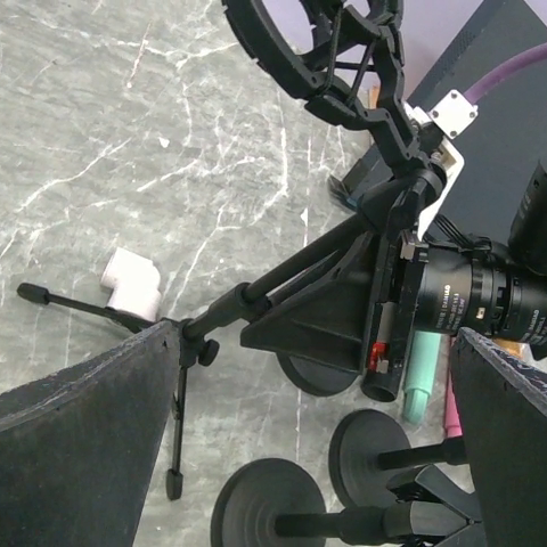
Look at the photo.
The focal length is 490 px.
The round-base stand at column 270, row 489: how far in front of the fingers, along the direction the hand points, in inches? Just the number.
1.7
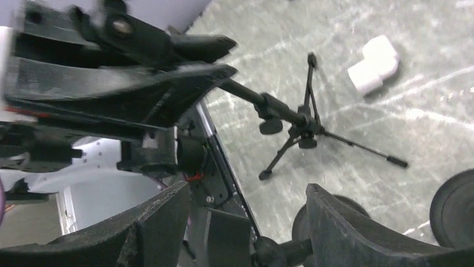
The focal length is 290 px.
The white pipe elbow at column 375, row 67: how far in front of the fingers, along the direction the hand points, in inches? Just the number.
8.3
